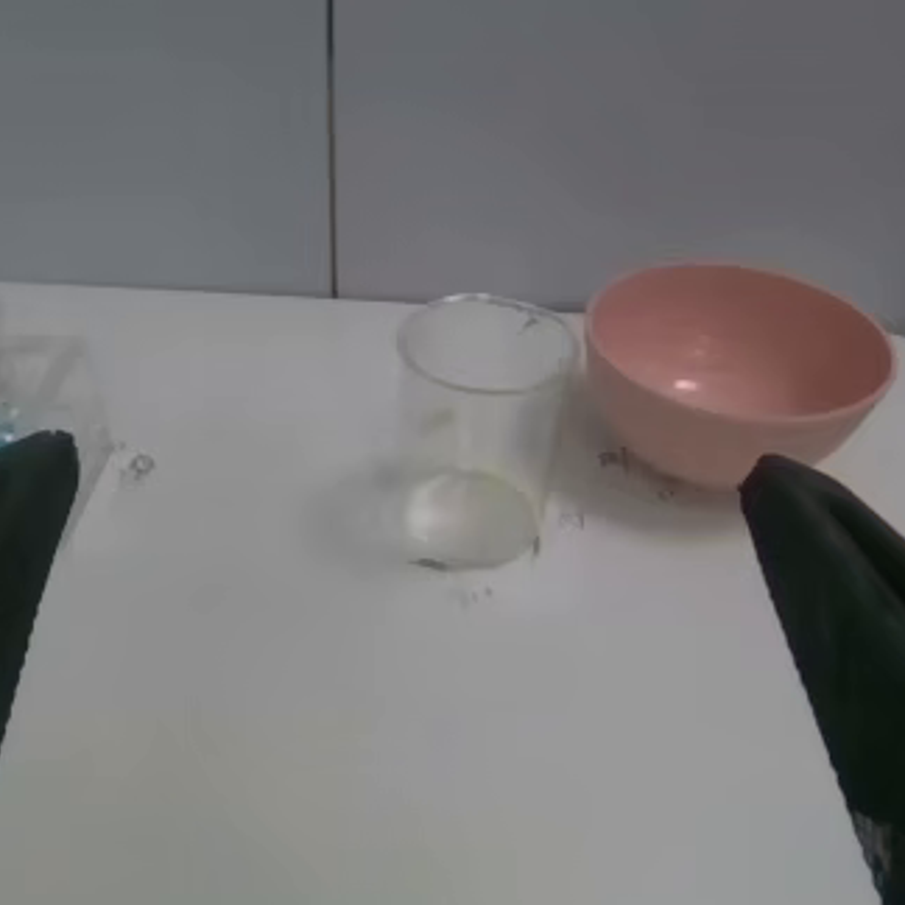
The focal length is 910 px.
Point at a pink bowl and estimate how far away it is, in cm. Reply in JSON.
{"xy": [738, 361], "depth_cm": 50.8}
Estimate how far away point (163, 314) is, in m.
0.615
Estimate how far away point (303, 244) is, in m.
0.603
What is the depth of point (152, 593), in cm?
43.1
